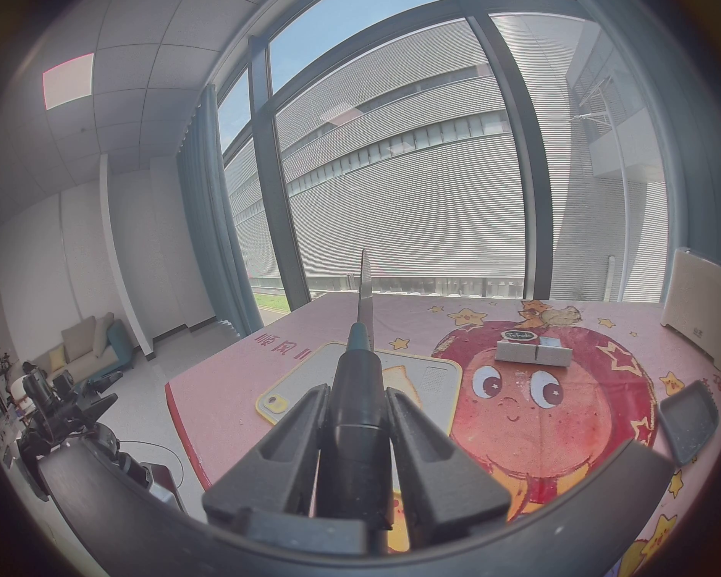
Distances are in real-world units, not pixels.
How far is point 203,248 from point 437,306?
2513mm

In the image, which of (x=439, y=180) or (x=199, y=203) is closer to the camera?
(x=439, y=180)

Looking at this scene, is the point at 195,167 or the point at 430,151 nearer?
the point at 430,151

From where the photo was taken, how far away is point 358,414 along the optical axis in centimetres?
6.2

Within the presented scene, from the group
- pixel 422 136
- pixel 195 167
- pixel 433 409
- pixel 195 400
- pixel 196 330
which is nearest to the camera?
pixel 433 409

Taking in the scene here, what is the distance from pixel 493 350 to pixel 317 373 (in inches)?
11.39

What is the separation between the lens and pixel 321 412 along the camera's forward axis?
6.8cm

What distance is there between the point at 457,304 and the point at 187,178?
2.907 metres

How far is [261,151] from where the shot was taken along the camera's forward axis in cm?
113.0

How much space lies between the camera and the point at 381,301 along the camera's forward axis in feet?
1.870

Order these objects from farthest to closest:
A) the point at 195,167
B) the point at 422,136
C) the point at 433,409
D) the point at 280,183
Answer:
the point at 195,167 → the point at 280,183 → the point at 422,136 → the point at 433,409

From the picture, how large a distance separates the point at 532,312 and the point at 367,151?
1.007m

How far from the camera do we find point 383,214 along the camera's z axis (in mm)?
999

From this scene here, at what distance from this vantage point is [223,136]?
1.439 meters

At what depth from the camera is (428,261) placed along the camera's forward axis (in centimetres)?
95.8

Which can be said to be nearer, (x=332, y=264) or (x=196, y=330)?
(x=332, y=264)

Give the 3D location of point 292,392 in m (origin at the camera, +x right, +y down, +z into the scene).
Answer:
(-0.101, 0.155, 0.269)

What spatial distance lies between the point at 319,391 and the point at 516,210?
94.4 cm

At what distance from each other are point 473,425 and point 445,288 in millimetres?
852

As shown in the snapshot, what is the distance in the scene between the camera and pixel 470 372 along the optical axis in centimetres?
25.1

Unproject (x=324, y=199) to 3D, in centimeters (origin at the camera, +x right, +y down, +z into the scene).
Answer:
(-22.3, -55.3, 117.2)

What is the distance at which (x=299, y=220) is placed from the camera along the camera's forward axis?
1360 mm

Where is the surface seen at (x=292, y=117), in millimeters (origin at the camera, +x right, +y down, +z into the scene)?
(-461, -1173, 1060)
